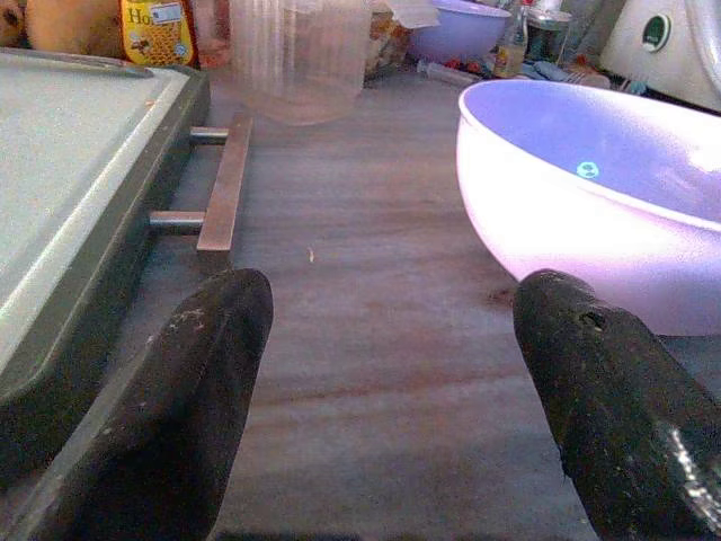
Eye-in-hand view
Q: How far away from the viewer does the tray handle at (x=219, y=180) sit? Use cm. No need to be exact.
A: Around 20 cm.
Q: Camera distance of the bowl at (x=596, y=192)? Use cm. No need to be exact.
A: Its depth is about 13 cm.
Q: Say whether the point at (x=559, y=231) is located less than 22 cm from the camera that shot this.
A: Yes.
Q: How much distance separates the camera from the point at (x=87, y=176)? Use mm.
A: It's about 169 mm away.
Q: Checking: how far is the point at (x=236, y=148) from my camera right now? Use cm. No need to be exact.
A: The point at (x=236, y=148) sits about 22 cm away.
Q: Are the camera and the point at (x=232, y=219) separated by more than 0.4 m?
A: No.
